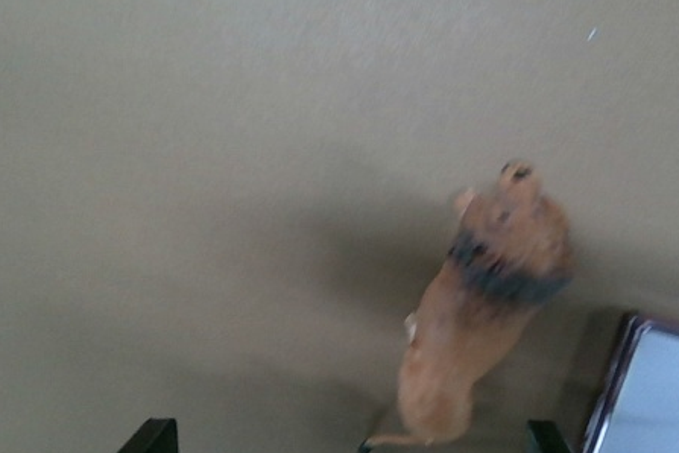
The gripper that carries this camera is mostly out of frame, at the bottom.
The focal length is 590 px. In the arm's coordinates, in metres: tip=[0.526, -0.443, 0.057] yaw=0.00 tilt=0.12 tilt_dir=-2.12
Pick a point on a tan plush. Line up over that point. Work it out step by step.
Tan plush: at (509, 259)
Spot straight below the gripper: (374, 339)
Offset right in the picture ≈ 0.042 m
Offset up in the picture ≈ 0.051 m
Picture right, in the arm's axes = (cos(yaw), sin(yaw)) = (cos(0.00), sin(0.00)) = (1.000, 0.000)
Picture up, in the arm's axes = (-sin(yaw), cos(yaw)) = (0.000, 1.000)
Move = offset right * picture right + offset up * picture up = 0.042 * (1.000, 0.000) + 0.051 * (0.000, 1.000) = (0.042, 0.051) m
Goal = tip + move = (0.526, -0.443) + (0.042, 0.051) = (0.568, -0.392) m
Distance to move = sqrt(0.042^2 + 0.051^2) = 0.066 m
Lined up already (within 0.02 m)? 0.066 >= 0.02, so no
